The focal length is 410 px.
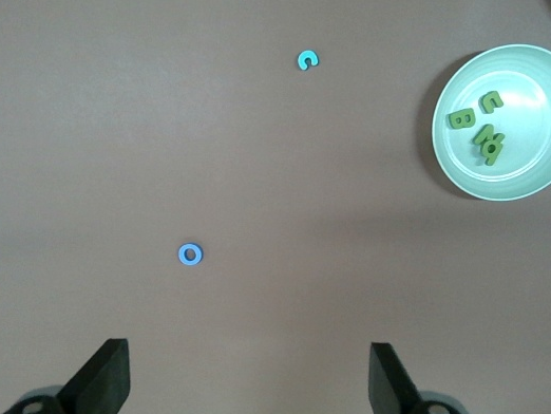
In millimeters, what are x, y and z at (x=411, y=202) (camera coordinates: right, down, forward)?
(190, -7, 573)

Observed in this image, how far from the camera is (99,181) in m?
0.572

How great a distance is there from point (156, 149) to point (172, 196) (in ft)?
0.226

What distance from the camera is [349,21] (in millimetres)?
525

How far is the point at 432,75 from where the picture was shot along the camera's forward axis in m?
0.538

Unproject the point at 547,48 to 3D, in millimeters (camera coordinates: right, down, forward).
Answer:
(354, -207, 529)

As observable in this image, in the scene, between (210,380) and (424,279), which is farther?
(210,380)

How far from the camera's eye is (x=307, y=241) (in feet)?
1.924

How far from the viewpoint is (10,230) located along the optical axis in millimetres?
588

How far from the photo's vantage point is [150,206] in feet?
1.899

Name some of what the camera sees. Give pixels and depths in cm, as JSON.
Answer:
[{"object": "green letters", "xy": [486, 131], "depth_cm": 53.8}]

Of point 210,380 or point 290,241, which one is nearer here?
point 290,241

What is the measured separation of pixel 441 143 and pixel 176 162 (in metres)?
0.359

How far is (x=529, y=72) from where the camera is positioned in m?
0.524

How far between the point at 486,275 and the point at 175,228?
455 mm

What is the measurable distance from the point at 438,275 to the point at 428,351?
123 millimetres

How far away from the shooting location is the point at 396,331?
614 millimetres
